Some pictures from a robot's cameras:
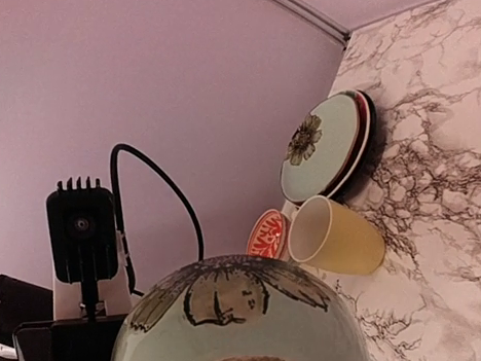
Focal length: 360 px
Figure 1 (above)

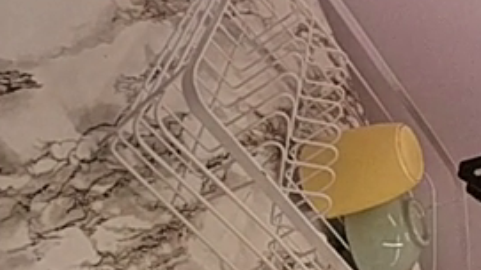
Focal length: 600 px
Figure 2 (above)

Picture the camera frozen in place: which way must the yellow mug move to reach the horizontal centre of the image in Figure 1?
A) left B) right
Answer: A
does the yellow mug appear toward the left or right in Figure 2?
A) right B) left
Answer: A
